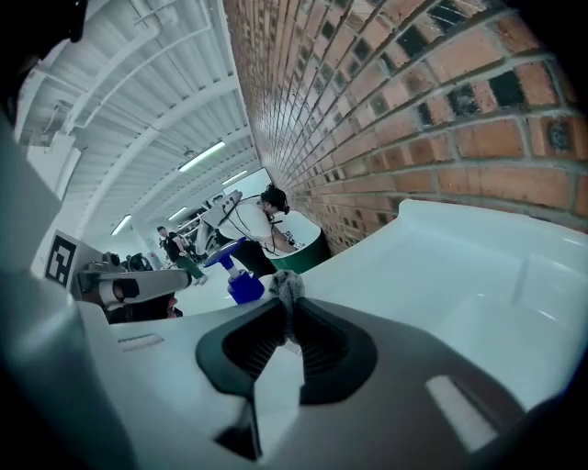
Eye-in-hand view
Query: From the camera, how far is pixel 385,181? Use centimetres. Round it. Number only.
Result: 32
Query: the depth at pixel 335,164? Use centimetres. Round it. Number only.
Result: 51
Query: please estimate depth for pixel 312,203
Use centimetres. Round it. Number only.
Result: 109
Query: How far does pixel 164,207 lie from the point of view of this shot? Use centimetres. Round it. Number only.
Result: 352
